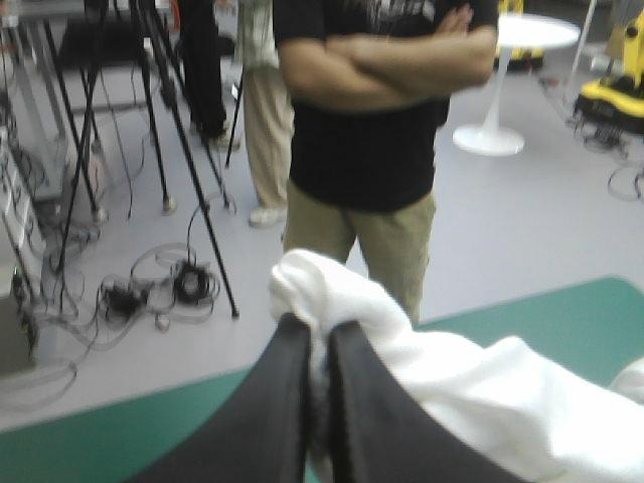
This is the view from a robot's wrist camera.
Between the spot at pixel x=406, y=299 and the spot at pixel x=564, y=130, the one that lies farther from the camera is the spot at pixel x=564, y=130.
Between the spot at pixel x=385, y=60 and the spot at pixel x=345, y=114, the one that lies farther from the camera is the spot at pixel x=345, y=114.
Seen from the camera, the spot at pixel x=59, y=54 lies at a depth of two hundred forty-five centimetres.
The z-distance from the camera to the spot at pixel x=513, y=38 is two hundred sixty-six centimetres.
From where the picture was taken, the spot at pixel x=236, y=258 is about two hundred thirty-three centimetres away.
